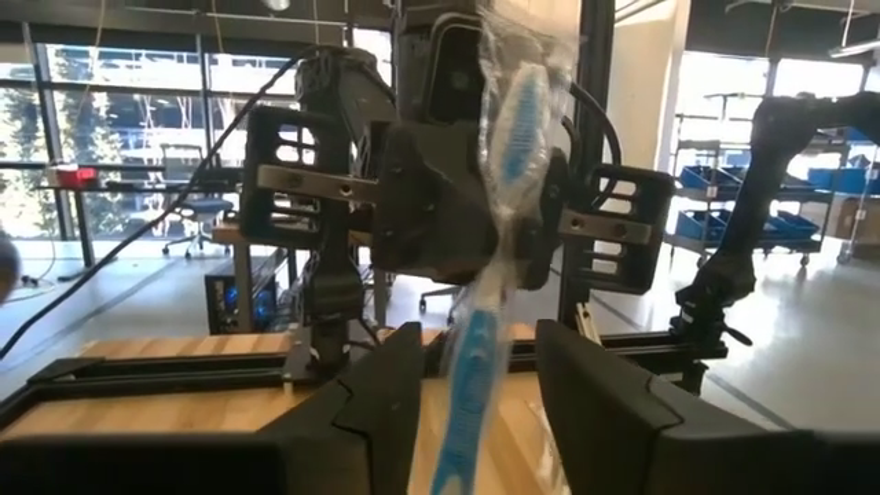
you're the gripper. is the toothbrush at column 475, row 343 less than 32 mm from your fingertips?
yep
